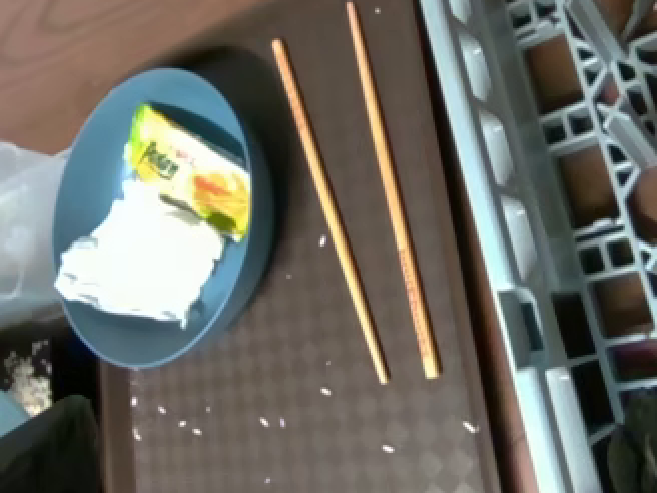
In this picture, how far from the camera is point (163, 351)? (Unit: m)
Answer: 0.442 meters from the camera.
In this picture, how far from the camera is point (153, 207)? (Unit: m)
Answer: 0.467 meters from the camera.
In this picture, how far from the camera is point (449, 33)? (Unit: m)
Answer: 0.266 meters from the camera.
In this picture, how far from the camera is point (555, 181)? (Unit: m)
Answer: 0.316 meters from the camera.
